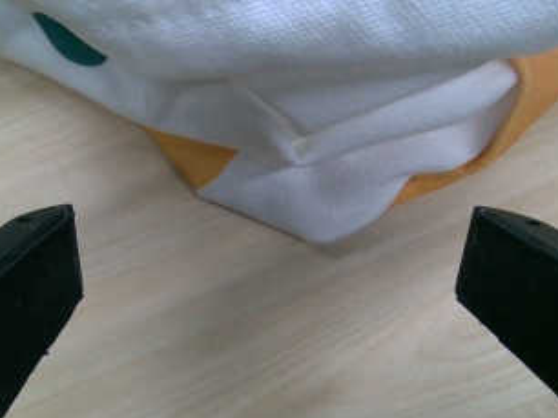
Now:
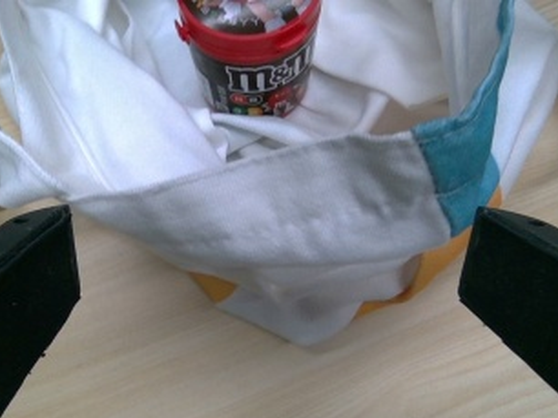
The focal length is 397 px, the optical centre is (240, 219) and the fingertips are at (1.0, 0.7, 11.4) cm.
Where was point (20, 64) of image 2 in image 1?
out of view
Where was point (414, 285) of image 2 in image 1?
[496, 144]
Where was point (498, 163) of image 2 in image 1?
out of view
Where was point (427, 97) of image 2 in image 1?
out of view
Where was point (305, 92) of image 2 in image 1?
out of view
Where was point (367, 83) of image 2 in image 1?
out of view
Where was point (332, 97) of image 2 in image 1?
out of view
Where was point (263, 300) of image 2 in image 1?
[269, 176]
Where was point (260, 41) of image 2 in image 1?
out of view
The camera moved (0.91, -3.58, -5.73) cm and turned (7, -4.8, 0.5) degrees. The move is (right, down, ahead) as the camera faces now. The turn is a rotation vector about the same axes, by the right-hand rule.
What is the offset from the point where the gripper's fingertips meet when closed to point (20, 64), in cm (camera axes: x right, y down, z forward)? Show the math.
In image 1: out of view, so can't triangulate
Depth ≈ 17.3 cm
Right of the camera = (x - centre x) · depth / focal length = (20 - 240) · 17.3 / 397 = -9.6 cm
Down from the camera = (y - centre y) · depth / focal length = (64 - 219) · 17.3 / 397 = -6.8 cm
Offset = (right, down, depth) - fingertips = (-9.6, -6.8, 17.3) - (1.0, 0.7, 11.4) = (-10.6, -7.5, 5.9) cm
Would closing now pinch that exact spot? no
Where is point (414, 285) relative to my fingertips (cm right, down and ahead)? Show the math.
In image 1: (496, 144)
Lens distortion: small
Corrected for the turn = (496, 144) rotated by (-7, 4.8, -0.5) degrees = (541, 188)
Shift in x = 541 - 414 = 127 px
Pixels from centre = 541 - 240 = 301 px
Depth = (focal length · move right - pixels from centre · move ahead) / shift = (397 · 0.91 - 301 · (-5.73)) / 127 = (361.27 - (-1724.73)) / 127 = 2086 / 127 = 16.4 cm
Right of the camera = (x - centre x) · depth / focal length = (414 - 240) · 16.4 / 397 = 7.2 cm
Down from the camera = (y - centre y) · depth / focal length = (285 - 219) · 16.4 / 397 = 2.7 cm
Offset = (right, down, depth) - fingertips = (7.2, 2.7, 16.4) - (1.0, 0.7, 11.4) = (6.2, 2.0, 5.0) cm
Would closing now pinch that exact spot? no
